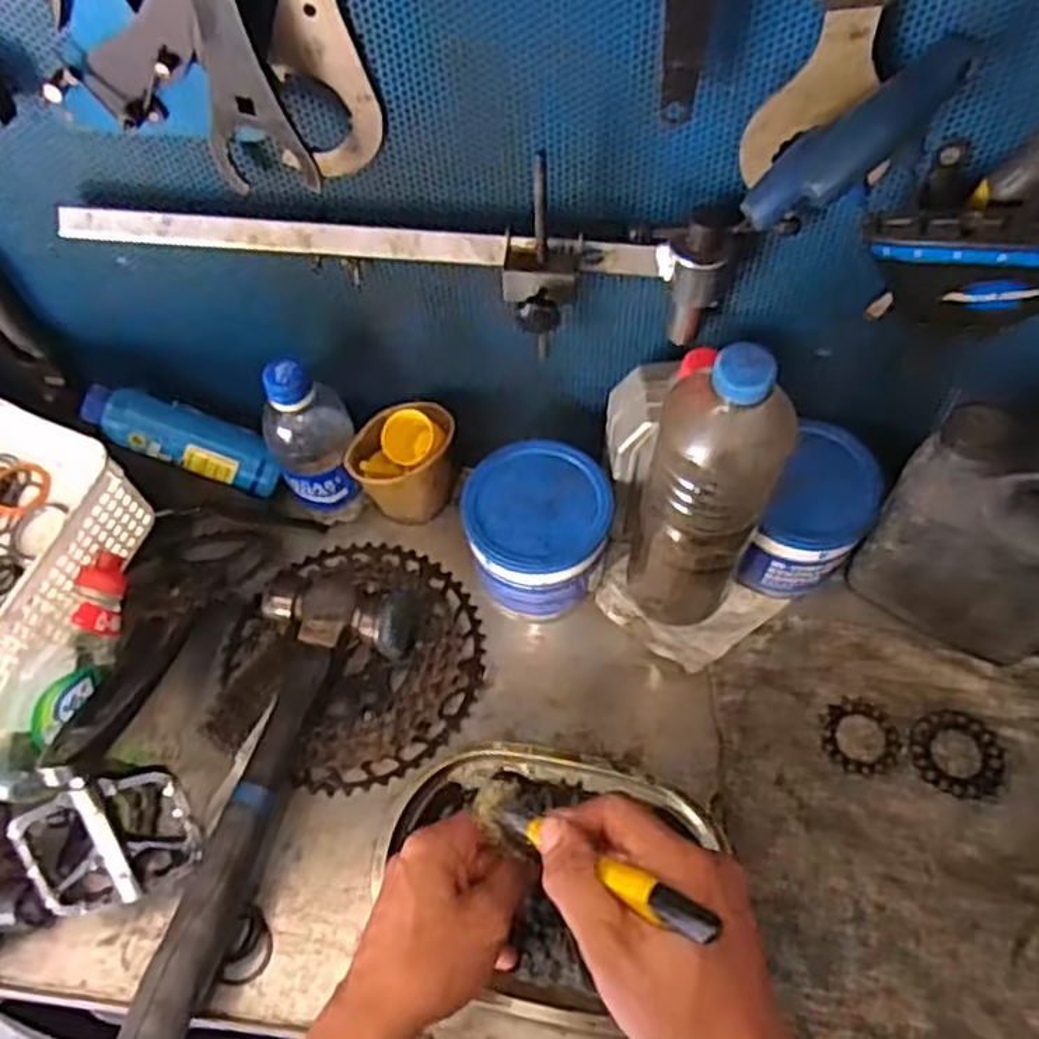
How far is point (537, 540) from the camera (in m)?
0.605
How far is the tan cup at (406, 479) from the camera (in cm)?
69.2
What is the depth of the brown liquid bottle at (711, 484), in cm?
55.7
